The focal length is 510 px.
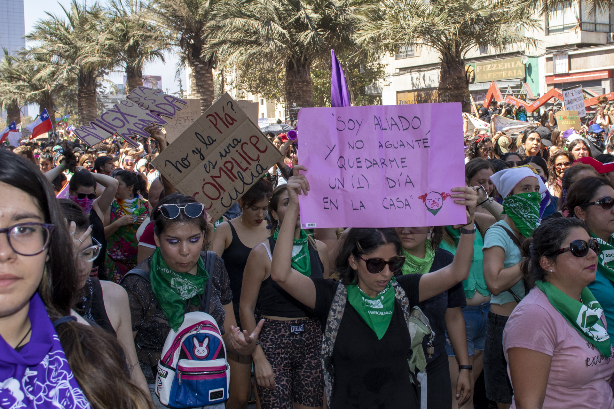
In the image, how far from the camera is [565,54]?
32719 mm

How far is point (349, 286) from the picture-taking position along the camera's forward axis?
102 inches

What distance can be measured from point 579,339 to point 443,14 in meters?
14.3

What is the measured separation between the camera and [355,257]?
258 centimetres

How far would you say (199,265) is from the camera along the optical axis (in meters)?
2.81

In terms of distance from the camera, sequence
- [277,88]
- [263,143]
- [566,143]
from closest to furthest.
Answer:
[263,143]
[566,143]
[277,88]

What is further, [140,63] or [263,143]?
[140,63]

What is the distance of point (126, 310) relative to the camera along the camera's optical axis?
2248mm

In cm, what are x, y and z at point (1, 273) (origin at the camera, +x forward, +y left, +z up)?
(114, 68, -15)

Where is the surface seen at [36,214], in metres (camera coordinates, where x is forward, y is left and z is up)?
(1.25, 0.66, -0.02)

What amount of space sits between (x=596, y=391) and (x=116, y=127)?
476 cm

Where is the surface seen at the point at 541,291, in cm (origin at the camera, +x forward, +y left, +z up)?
(249, -114, -42)

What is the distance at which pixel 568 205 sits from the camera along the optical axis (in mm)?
3412

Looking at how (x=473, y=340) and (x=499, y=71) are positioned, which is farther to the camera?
(x=499, y=71)

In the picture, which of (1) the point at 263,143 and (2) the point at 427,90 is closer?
(1) the point at 263,143

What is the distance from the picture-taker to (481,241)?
3695 mm

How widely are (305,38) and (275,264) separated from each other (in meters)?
14.3

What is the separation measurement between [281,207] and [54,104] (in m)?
38.6

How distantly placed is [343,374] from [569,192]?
2042 millimetres

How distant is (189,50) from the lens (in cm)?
1870

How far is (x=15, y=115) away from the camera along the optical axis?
37906 millimetres

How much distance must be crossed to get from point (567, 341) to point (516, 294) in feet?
3.00

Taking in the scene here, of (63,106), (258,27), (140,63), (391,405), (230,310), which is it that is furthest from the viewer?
(63,106)
